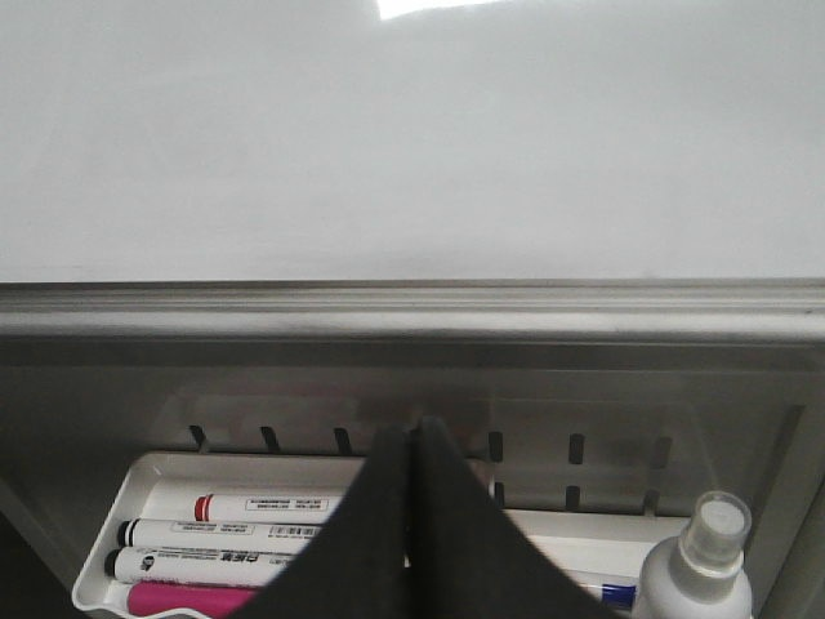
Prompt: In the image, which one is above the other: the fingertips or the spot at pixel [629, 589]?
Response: the fingertips

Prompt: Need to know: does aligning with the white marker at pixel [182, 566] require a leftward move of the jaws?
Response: yes

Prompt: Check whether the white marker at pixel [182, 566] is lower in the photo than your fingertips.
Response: yes

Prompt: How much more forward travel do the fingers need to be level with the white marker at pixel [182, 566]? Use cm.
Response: 15.0 cm

